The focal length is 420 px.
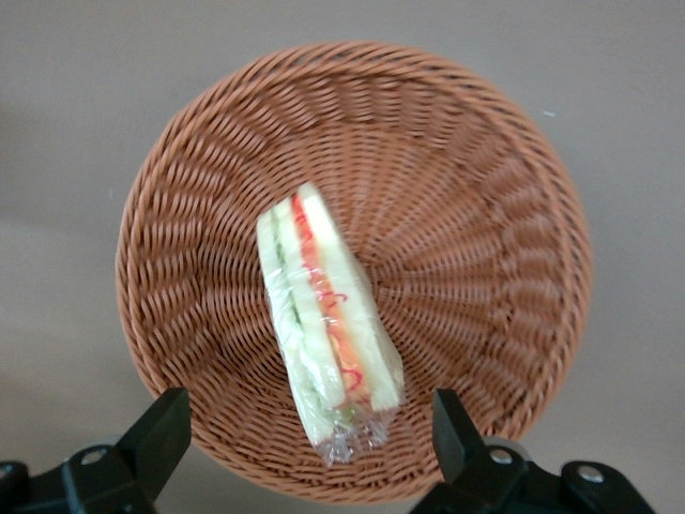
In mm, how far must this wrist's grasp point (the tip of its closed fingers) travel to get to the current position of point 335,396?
29

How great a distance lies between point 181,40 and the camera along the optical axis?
0.285 metres

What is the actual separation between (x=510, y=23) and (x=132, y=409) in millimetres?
401

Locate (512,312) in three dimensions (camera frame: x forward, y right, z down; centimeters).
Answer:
(28.7, 11.6, 3.4)

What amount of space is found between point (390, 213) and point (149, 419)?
7.99 inches

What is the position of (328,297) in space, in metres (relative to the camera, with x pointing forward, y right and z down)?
(0.208, -0.009, 0.017)

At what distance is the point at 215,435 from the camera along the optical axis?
279 mm

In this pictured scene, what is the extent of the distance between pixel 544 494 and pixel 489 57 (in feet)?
0.904

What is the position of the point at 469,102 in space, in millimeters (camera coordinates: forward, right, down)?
(237, 71, -92)

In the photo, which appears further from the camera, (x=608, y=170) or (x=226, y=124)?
(x=608, y=170)

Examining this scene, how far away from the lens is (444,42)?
11.15 inches

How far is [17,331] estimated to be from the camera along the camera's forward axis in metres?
0.320

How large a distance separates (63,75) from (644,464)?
1.734 feet

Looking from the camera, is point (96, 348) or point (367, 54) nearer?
point (367, 54)

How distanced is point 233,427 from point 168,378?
5.6 cm

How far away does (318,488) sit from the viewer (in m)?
0.278

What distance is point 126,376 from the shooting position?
325mm

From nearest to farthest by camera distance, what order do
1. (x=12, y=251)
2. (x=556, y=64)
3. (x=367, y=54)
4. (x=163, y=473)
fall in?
(x=163, y=473)
(x=367, y=54)
(x=556, y=64)
(x=12, y=251)

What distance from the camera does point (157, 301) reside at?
0.273 metres

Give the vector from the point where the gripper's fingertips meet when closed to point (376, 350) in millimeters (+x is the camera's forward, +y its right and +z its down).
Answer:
(36, 27, -10)

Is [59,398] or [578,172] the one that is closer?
[578,172]

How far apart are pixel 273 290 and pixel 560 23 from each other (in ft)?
0.861

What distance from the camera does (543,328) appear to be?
26.6 cm

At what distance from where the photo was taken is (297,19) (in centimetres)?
28.2

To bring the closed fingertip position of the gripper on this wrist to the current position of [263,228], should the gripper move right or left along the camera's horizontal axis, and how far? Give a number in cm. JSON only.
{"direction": "left", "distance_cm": 3.5}

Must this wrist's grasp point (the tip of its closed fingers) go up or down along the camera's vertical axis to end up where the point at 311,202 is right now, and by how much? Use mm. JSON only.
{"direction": "up", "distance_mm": 86}

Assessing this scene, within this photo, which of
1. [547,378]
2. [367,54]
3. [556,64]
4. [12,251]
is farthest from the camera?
[12,251]
